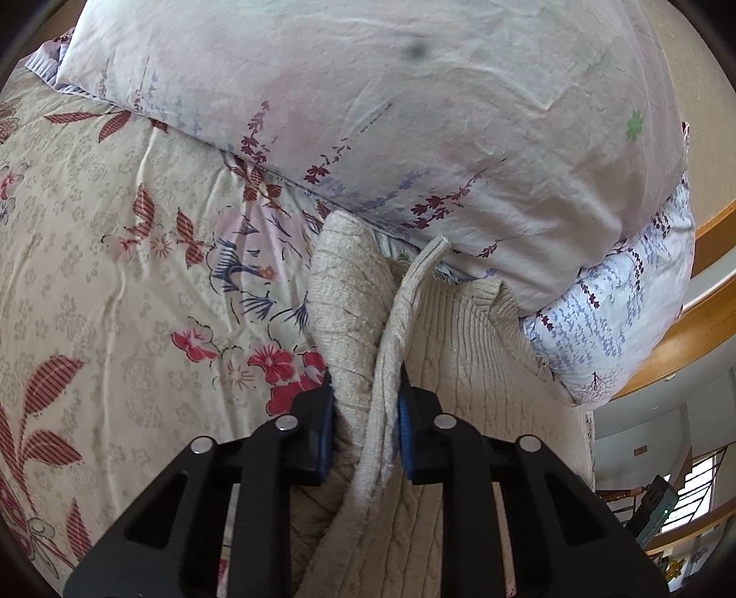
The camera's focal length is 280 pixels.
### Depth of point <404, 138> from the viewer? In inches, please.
~4.3 in

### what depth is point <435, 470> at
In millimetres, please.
~65 mm

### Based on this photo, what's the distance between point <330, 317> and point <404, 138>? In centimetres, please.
~8.4 cm

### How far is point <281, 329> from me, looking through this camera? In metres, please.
~0.121 m

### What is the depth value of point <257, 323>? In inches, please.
~4.5 in

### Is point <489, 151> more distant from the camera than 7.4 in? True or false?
false

